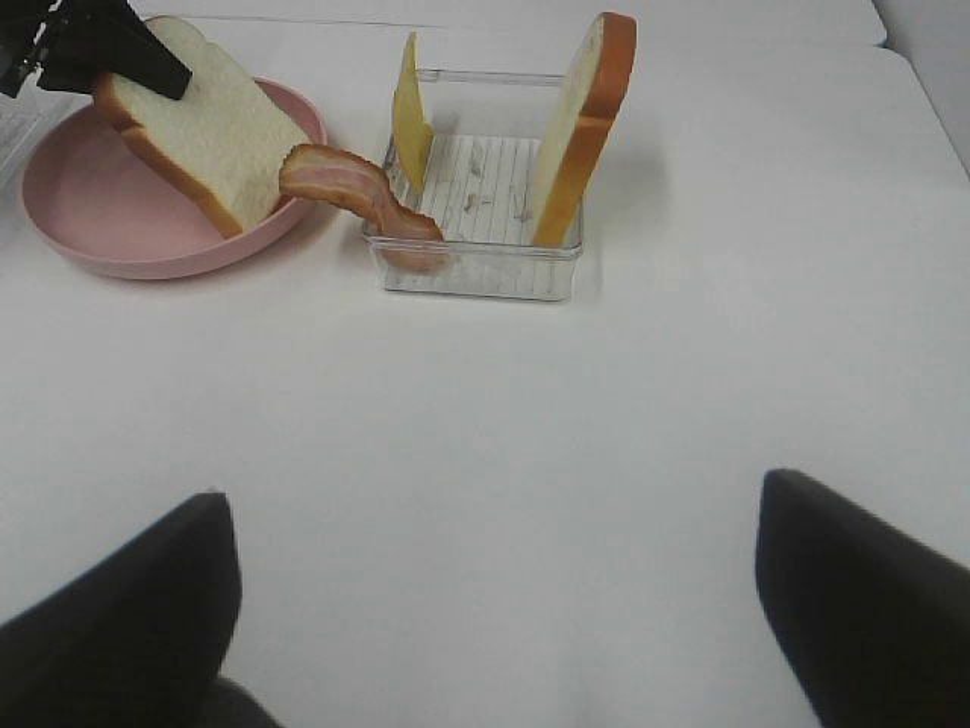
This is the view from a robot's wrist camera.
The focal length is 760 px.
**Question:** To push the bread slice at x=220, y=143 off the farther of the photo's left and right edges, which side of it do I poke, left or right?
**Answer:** left

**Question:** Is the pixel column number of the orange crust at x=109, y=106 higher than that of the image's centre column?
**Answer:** no

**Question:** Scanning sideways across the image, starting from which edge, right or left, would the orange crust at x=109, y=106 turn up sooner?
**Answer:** left

